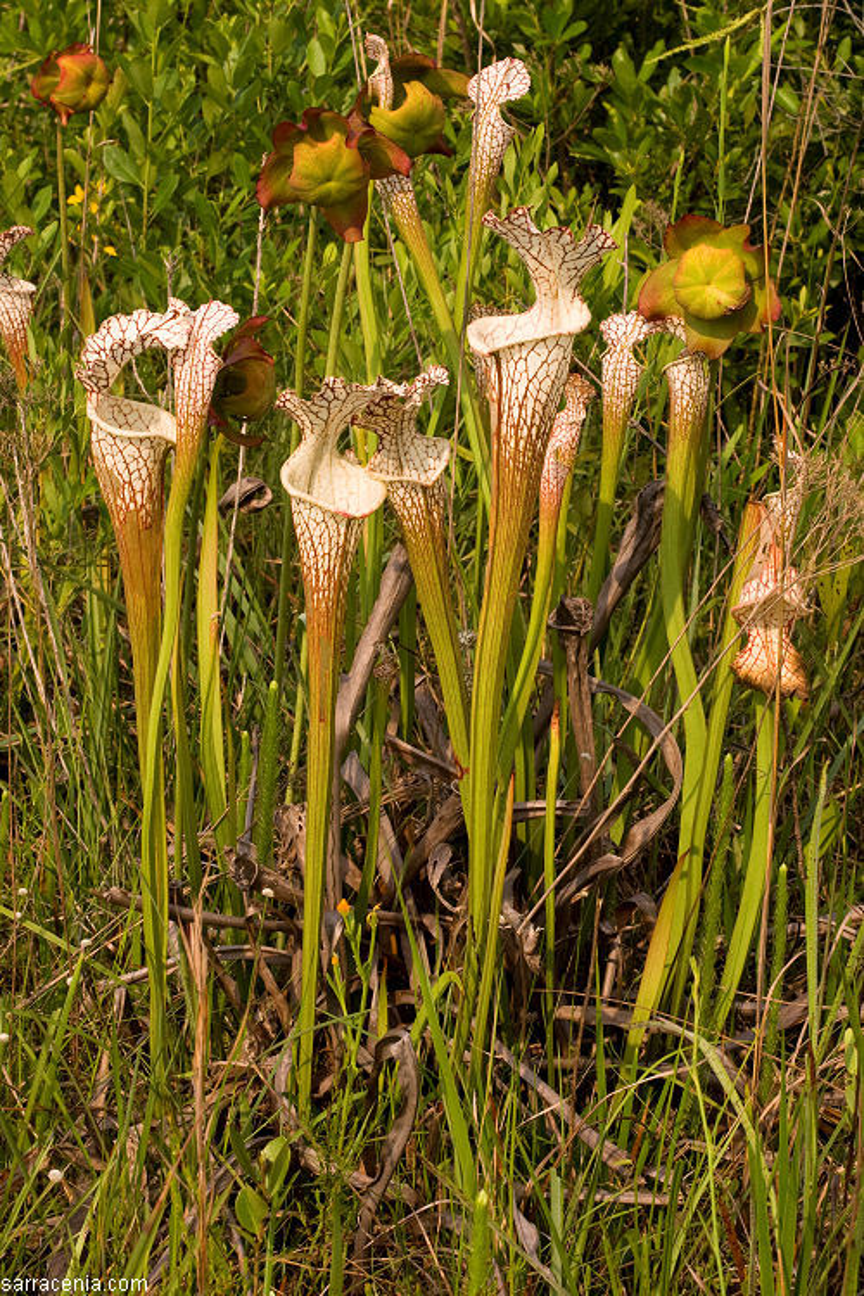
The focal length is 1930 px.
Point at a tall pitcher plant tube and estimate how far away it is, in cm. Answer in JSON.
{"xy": [192, 432], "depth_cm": 138.9}
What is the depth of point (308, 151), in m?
1.427
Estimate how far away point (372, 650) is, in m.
1.539
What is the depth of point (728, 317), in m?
1.454
